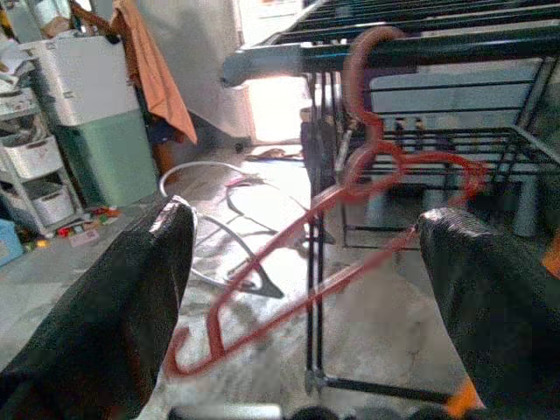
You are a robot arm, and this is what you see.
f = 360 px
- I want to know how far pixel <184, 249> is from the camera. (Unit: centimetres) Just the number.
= 9.2
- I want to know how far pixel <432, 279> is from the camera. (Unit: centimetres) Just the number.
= 10.0
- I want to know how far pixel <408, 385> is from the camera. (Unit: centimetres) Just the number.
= 91.8
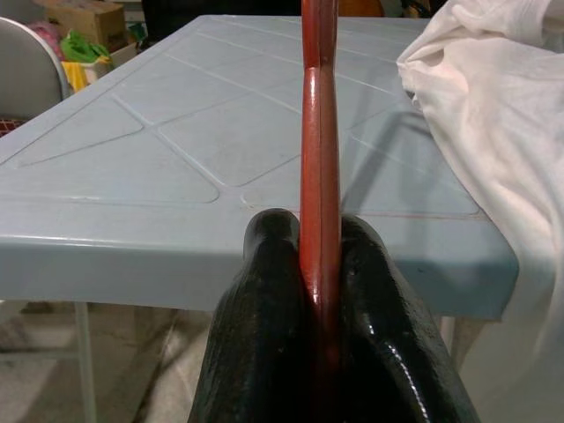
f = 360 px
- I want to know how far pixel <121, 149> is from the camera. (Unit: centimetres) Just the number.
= 25.7
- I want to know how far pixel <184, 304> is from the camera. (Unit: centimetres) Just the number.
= 17.5
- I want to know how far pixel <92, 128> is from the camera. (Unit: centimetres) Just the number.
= 28.5
